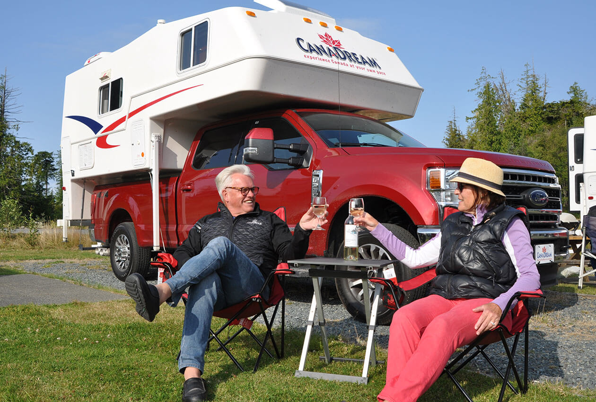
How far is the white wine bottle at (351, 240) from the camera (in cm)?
325.8
